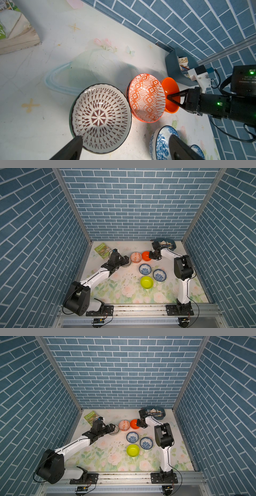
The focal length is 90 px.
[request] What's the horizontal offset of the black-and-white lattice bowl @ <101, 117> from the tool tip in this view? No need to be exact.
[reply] 5 cm left
